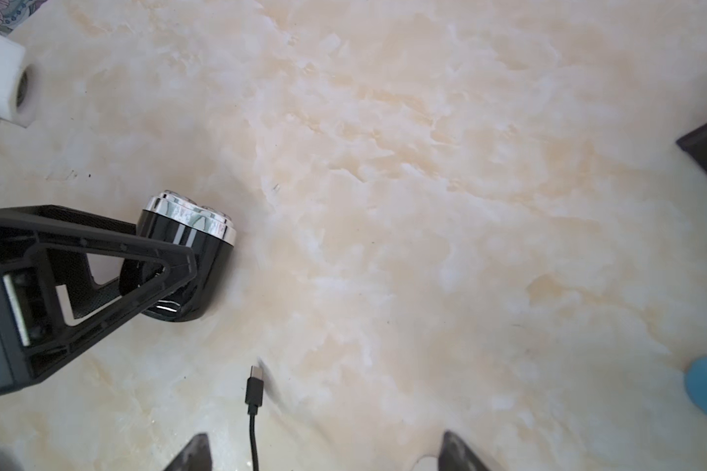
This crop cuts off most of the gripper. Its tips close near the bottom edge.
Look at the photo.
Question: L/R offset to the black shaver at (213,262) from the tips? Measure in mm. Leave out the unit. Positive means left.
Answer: 67

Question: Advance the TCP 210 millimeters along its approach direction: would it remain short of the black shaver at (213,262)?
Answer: No

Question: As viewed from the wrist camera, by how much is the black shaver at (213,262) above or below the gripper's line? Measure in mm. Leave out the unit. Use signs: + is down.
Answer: -4

